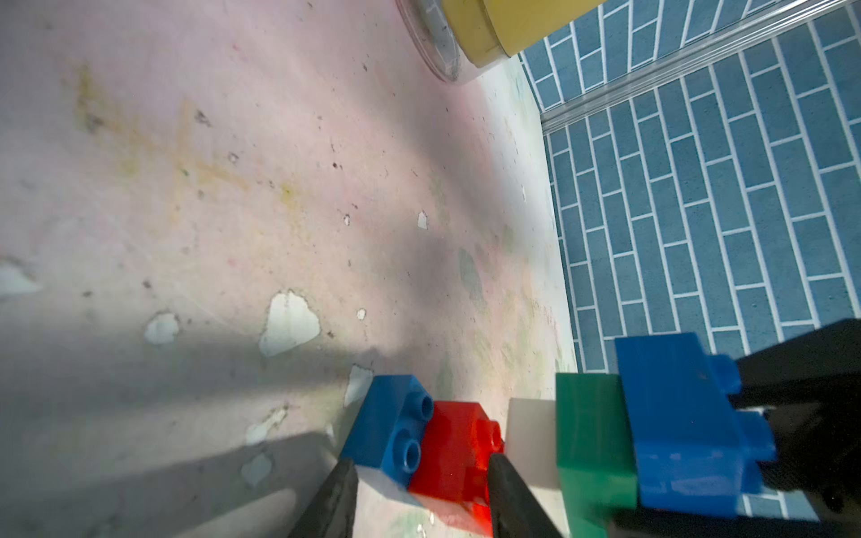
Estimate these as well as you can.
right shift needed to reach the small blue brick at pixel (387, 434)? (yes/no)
no
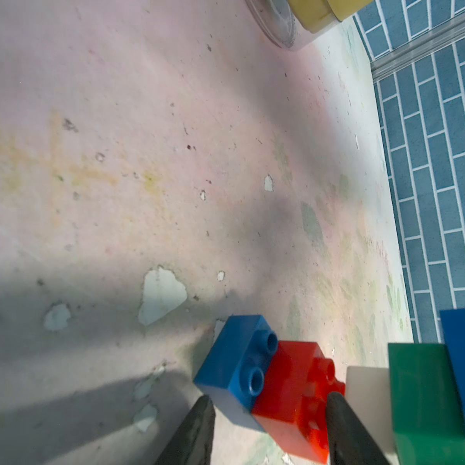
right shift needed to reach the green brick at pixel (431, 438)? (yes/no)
yes
